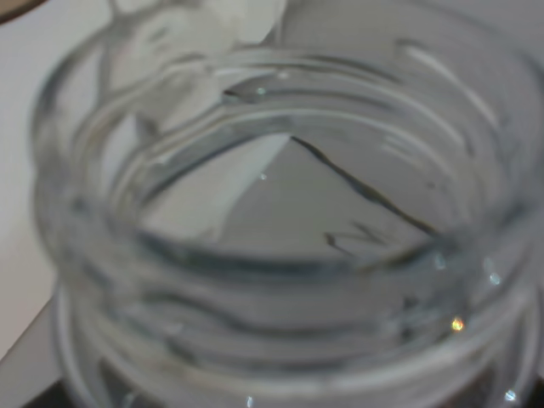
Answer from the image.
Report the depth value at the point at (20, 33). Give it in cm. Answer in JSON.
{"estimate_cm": 24.0}
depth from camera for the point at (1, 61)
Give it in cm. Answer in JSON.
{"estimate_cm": 24.5}
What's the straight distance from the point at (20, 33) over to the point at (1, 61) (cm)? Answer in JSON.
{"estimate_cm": 1.7}
